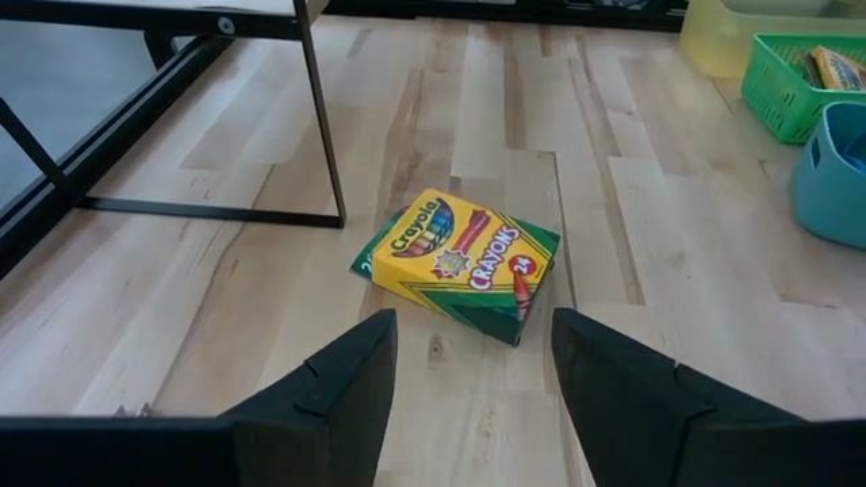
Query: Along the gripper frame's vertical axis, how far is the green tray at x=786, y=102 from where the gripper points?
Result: You need 4.6 centimeters up.
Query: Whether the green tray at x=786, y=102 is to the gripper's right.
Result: yes
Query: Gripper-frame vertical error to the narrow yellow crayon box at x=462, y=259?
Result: Move the gripper 4.0 centimeters down.
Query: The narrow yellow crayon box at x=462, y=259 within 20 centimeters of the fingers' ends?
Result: yes
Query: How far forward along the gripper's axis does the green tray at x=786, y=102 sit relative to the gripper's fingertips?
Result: The green tray at x=786, y=102: 30.2 centimeters.
